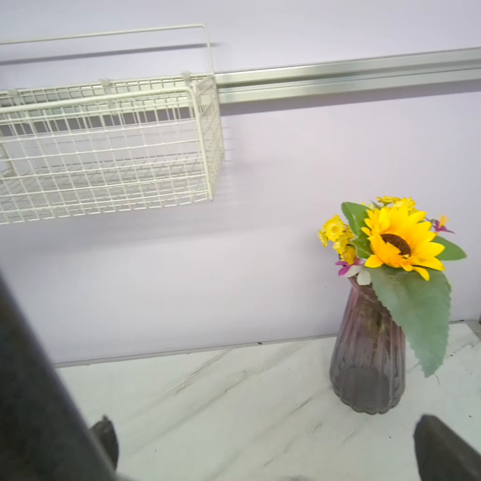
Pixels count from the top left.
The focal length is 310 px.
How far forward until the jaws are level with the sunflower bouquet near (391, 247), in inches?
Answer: 7.4
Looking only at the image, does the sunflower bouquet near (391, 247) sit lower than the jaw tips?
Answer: no
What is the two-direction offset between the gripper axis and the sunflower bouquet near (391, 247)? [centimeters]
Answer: right by 11.1; down by 2.9
